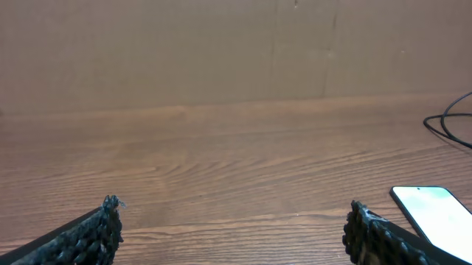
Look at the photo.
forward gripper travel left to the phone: 0.153 meters
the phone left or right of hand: right
